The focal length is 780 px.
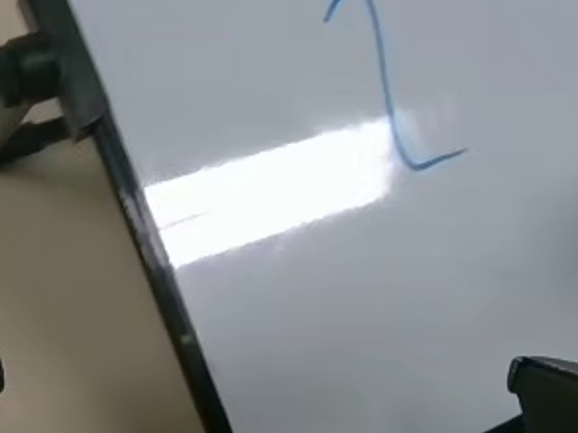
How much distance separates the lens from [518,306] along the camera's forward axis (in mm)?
190

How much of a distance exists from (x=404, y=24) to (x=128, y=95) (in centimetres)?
7.1

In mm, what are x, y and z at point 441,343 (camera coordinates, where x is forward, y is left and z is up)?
(179, -34, -29)

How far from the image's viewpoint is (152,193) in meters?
0.162

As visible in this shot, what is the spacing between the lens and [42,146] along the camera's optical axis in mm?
253

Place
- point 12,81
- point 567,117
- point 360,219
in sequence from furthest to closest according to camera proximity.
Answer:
point 567,117 → point 360,219 → point 12,81

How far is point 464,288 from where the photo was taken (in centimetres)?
18.6

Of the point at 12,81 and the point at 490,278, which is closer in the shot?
the point at 12,81

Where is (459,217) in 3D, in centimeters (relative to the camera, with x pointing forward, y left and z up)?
(19.0, -3.9, -0.1)

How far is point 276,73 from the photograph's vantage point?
0.180 meters

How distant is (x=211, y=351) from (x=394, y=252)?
4.9 centimetres

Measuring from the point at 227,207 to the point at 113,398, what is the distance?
57 millimetres

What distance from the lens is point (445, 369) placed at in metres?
0.178

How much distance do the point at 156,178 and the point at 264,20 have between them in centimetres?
4.6

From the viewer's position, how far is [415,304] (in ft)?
0.589

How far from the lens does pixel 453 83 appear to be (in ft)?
0.651

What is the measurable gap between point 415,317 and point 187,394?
2.27 inches

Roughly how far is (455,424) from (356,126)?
7.1 centimetres

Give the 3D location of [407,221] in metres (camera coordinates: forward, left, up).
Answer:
(0.184, -0.027, -0.002)

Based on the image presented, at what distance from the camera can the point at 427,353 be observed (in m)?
0.177

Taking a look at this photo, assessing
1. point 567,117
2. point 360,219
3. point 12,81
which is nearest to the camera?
point 12,81

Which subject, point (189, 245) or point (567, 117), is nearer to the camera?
point (189, 245)

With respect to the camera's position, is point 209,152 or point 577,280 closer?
point 209,152
